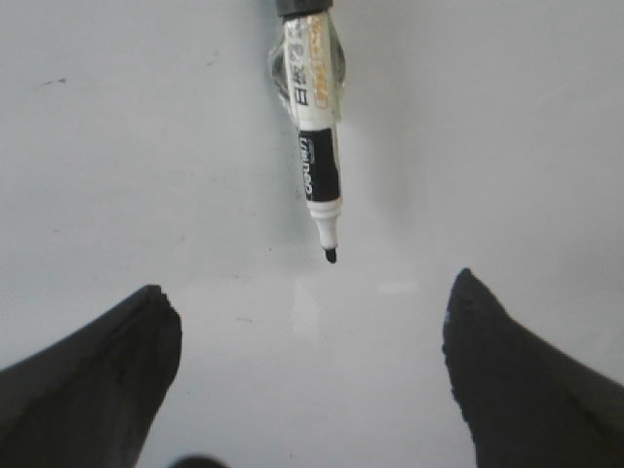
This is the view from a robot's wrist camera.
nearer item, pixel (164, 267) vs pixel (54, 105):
Pixel (54, 105)
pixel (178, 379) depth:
25 cm
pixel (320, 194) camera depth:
19 cm
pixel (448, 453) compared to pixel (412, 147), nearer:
Pixel (412, 147)
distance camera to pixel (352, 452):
29 cm
